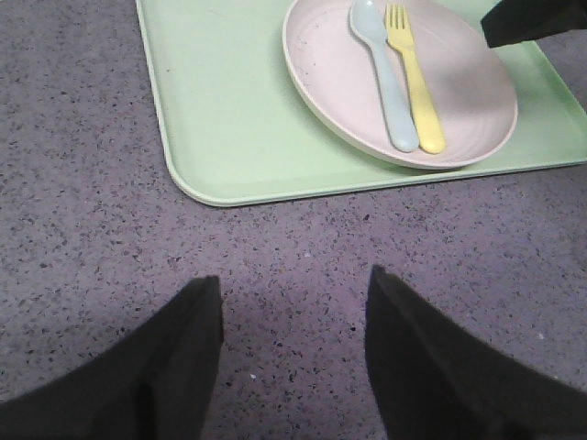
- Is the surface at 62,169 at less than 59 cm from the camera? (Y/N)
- Y.
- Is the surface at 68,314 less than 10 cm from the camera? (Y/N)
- N.
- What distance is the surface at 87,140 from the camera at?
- About 27.9 cm.
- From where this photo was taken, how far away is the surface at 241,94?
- About 33.0 cm.
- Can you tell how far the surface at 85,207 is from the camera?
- About 25.7 cm.
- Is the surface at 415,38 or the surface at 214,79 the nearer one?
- The surface at 214,79.
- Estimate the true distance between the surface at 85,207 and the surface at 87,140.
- About 4.7 cm.
